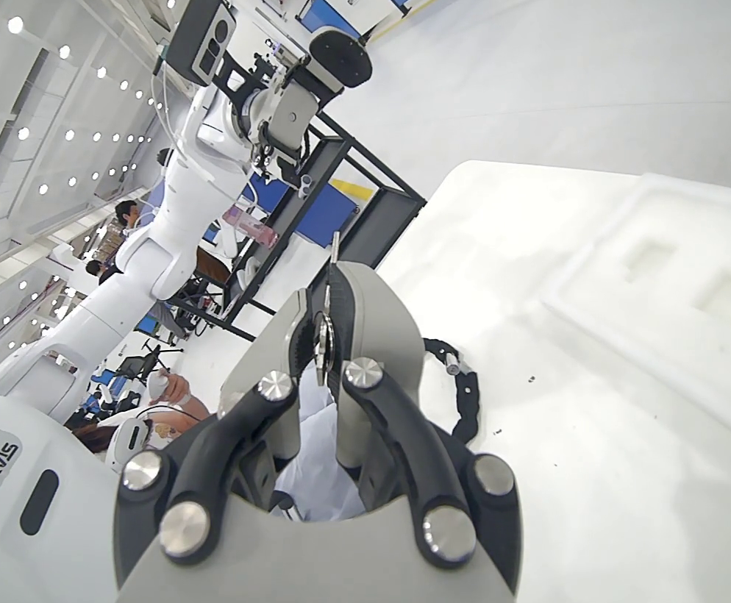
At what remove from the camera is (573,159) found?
4.515 ft

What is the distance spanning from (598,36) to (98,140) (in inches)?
272.31

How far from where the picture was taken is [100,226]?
218.59 inches

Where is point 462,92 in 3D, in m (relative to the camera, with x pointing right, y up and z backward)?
(0.635, 1.384, -2.281)

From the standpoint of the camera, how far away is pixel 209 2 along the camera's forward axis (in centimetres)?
26.4

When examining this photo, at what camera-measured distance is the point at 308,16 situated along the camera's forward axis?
4858mm

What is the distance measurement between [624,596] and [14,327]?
7.80 metres

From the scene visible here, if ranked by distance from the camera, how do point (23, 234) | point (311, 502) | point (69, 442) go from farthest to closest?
1. point (23, 234)
2. point (311, 502)
3. point (69, 442)

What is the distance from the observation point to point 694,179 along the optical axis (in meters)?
1.01

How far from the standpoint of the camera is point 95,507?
33.6 centimetres

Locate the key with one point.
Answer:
(334, 250)

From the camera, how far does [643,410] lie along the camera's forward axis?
0.38m

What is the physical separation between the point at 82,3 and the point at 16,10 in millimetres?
1048

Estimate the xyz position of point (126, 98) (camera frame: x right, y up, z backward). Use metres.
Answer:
(-4.069, 3.463, -5.315)

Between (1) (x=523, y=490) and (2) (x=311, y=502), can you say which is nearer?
(1) (x=523, y=490)

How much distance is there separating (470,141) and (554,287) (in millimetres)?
1759

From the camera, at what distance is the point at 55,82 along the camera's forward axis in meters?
3.96

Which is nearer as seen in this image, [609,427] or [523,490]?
[609,427]
